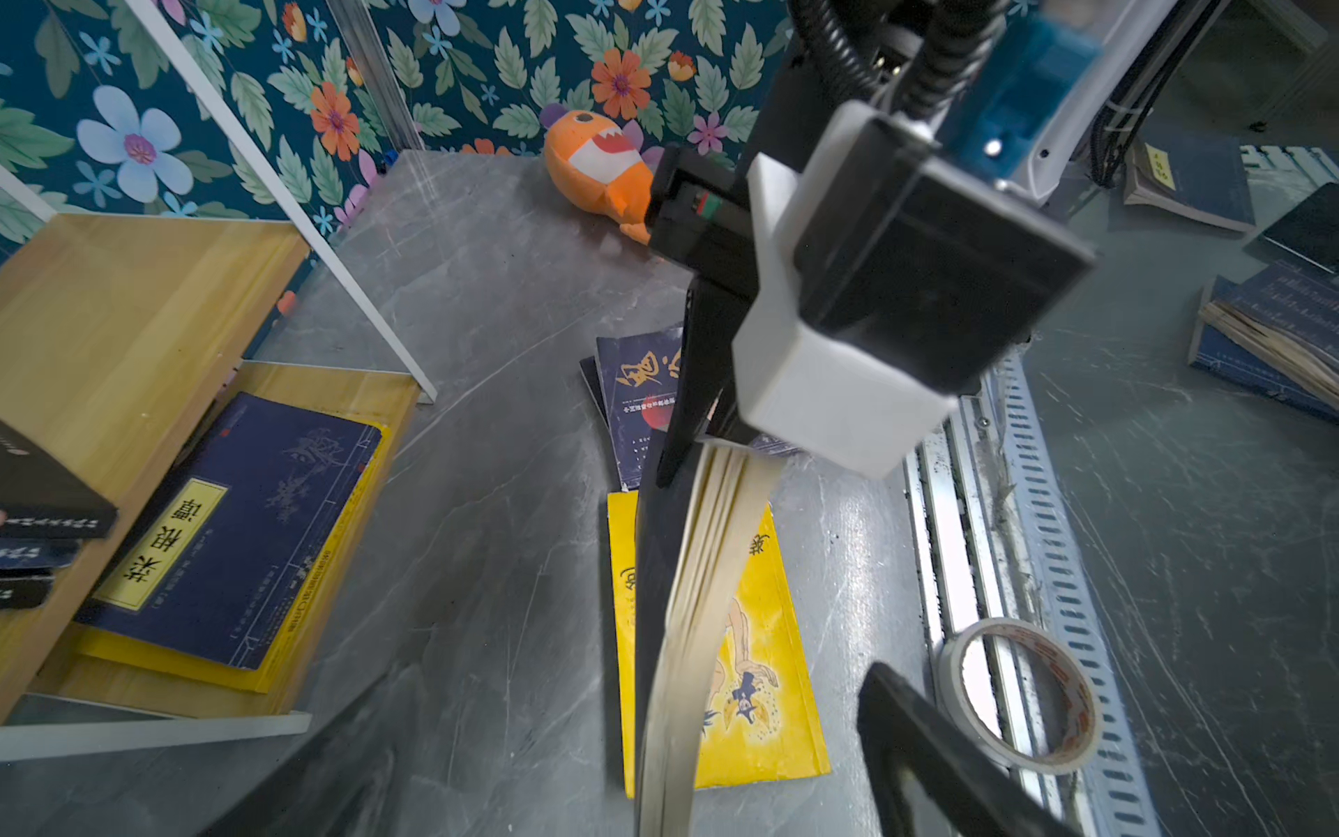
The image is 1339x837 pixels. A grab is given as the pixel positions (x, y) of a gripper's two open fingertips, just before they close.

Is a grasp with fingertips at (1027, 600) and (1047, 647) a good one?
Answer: No

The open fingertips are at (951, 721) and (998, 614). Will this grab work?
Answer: Yes

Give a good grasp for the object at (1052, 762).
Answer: [[975, 605], [994, 652]]

